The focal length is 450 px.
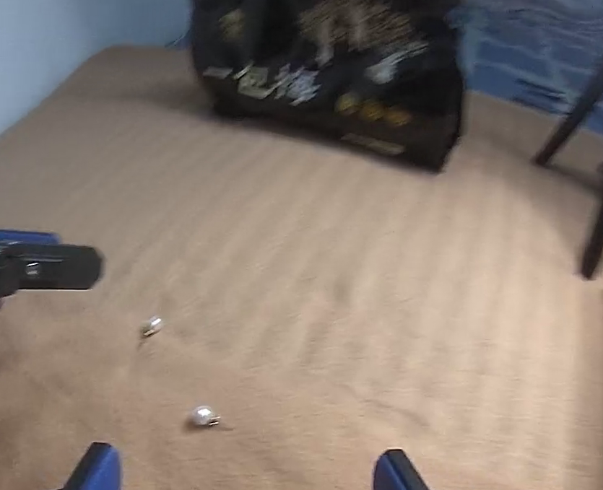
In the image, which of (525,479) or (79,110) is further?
(79,110)

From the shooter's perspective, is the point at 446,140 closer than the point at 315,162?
Yes

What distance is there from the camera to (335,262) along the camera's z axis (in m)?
0.267

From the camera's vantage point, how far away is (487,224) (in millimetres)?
293

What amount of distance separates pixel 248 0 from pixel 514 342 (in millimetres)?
318

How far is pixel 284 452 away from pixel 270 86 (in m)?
0.291

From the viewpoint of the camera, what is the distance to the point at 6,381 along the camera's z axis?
206 millimetres

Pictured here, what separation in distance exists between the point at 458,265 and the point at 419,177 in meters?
0.093

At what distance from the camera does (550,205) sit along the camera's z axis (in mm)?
315

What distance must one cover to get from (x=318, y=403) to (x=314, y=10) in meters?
0.279

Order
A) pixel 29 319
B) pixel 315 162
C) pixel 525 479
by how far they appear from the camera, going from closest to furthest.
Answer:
1. pixel 525 479
2. pixel 29 319
3. pixel 315 162

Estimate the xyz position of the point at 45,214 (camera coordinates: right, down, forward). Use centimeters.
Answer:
(-20.2, -3.2, 31.4)

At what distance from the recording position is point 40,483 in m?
0.164

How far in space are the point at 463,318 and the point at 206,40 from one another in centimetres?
31.6

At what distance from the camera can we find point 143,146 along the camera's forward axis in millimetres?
377

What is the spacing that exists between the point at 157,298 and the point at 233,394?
81 mm

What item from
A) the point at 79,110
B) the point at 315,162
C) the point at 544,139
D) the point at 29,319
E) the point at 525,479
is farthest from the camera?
the point at 79,110

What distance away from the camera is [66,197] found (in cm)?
32.9

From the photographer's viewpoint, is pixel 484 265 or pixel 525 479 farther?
pixel 484 265

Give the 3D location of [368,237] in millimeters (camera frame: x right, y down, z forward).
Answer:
(43, -6, 282)

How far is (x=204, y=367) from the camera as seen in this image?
0.214 m

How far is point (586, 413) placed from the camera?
18.8cm

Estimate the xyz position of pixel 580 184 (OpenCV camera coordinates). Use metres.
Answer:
(0.250, -0.066, 0.340)
